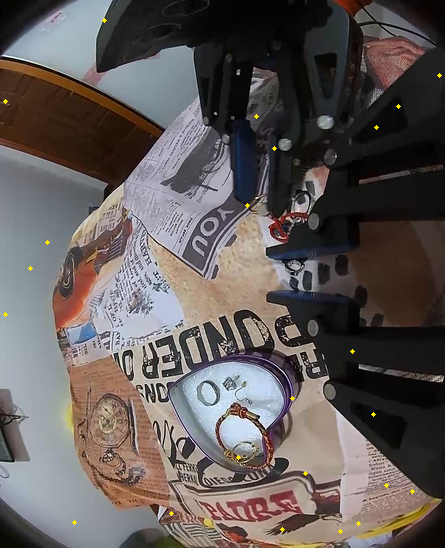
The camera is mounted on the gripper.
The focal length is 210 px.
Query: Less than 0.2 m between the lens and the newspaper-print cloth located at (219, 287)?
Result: yes
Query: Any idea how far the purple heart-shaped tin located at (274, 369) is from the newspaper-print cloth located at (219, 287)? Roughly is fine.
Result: about 0.07 m
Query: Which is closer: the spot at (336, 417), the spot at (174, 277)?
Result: the spot at (336, 417)
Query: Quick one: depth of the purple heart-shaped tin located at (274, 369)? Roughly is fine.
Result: about 0.12 m
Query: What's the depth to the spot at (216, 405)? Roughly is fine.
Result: about 0.14 m
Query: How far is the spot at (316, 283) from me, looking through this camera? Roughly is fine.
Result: about 0.10 m
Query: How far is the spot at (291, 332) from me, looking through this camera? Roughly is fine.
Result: about 0.13 m
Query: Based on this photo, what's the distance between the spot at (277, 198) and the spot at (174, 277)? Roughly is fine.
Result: about 0.11 m
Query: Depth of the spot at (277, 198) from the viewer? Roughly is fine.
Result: about 0.12 m
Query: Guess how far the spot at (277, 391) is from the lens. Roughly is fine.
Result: about 0.12 m
